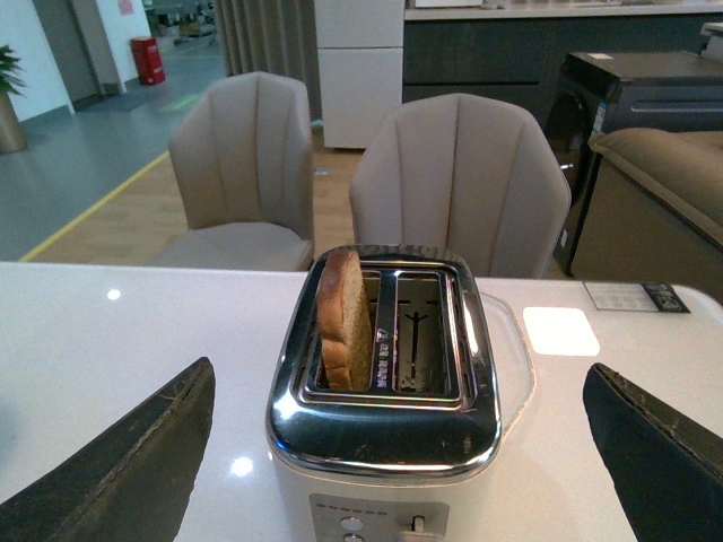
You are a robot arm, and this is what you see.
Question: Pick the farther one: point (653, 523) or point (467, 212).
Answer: point (467, 212)

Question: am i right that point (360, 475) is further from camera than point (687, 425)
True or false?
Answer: true

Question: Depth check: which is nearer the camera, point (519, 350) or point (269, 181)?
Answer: point (519, 350)

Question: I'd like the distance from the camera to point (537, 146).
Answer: about 39.4 in

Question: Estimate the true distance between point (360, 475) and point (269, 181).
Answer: about 50.7 in

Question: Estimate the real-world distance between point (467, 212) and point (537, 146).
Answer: about 8.6 in

